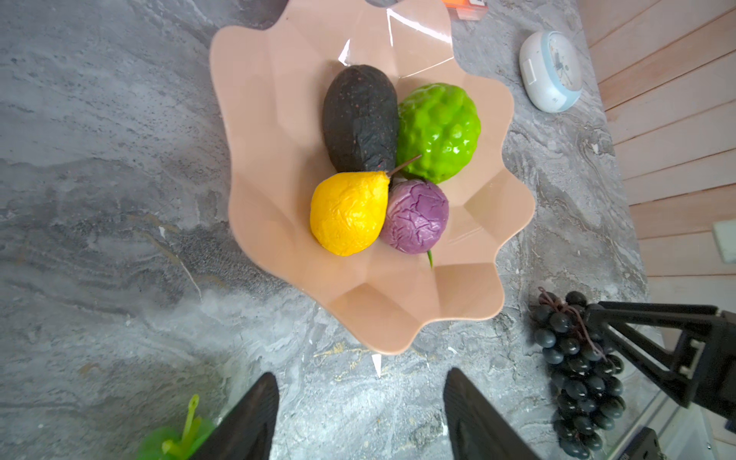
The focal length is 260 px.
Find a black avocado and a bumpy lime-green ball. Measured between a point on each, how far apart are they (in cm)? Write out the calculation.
Black avocado: at (361, 104), depth ~ 17.5 cm
Bumpy lime-green ball: at (438, 115), depth ~ 18.2 cm
Difference across the image ~ 5.4 cm
Depth difference = 18.2 - 17.5 = 0.7 cm
Distance = sqrt(difference across the image**2 + depth difference**2) = sqrt(5.4**2 + 0.7**2) = 5.4 cm
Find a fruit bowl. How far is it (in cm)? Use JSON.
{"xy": [274, 69], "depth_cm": 17.1}
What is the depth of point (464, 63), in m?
0.320
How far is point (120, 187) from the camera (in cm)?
16.3
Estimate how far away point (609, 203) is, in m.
0.432
